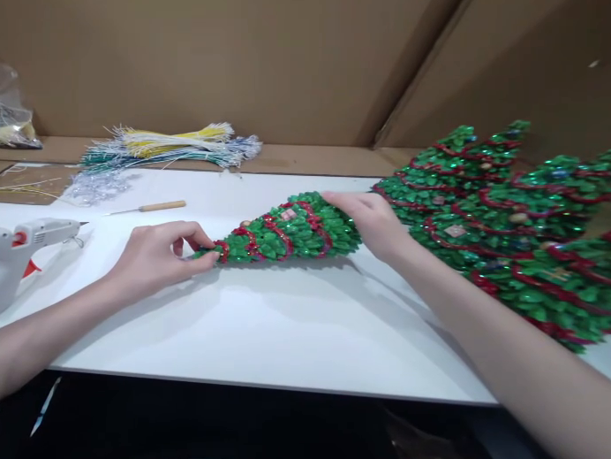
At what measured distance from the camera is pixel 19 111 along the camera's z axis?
372mm

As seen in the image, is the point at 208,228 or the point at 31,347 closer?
the point at 31,347

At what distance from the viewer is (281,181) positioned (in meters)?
0.526

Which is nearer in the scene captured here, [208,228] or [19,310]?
[19,310]

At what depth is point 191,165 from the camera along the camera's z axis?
0.491 metres

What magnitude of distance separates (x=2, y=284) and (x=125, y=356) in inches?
5.53

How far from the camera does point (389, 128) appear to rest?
2.305 feet

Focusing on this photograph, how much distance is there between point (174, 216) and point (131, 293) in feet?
0.627

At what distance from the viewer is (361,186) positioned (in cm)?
57.9

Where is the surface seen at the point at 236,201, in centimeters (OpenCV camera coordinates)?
(-10.1, -5.7, 44.3)

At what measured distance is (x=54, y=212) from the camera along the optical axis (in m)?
0.301

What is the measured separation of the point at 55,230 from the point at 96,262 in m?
0.076

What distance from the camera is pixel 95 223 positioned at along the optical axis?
0.312 meters

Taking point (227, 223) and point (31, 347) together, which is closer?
point (31, 347)

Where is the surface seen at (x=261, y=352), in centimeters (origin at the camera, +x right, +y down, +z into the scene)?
(-3.9, 13.8, 26.9)

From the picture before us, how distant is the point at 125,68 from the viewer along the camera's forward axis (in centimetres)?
74.0

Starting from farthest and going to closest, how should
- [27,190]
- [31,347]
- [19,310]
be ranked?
[27,190]
[19,310]
[31,347]

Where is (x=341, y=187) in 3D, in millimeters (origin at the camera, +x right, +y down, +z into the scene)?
(61, -100, 560)

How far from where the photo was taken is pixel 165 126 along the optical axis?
83.5cm

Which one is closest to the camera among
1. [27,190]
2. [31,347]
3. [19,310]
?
[31,347]

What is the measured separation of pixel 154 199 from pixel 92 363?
282mm

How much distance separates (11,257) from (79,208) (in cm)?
17.6

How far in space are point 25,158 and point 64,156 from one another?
0.079m
